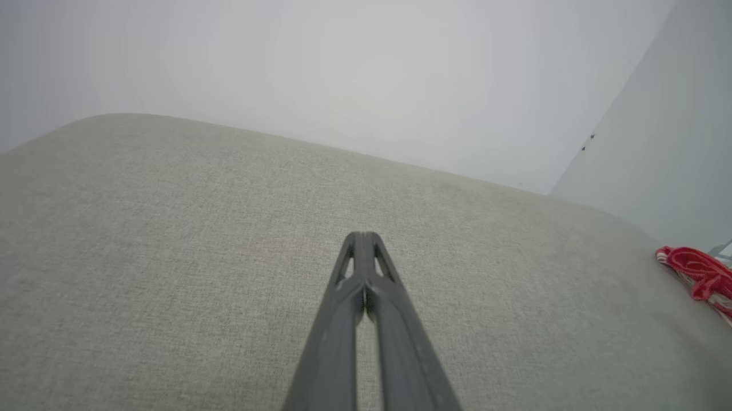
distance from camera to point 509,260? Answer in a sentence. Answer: Point 509,260 lies at roughly 0.319 meters from the camera.
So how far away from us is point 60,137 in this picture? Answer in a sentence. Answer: The range from the camera to point 60,137 is 0.341 meters.
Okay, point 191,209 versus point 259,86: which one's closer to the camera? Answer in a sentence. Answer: In the comparison between point 191,209 and point 259,86, the closer to the camera is point 191,209.
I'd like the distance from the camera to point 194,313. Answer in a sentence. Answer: The camera is separated from point 194,313 by 0.192 meters.
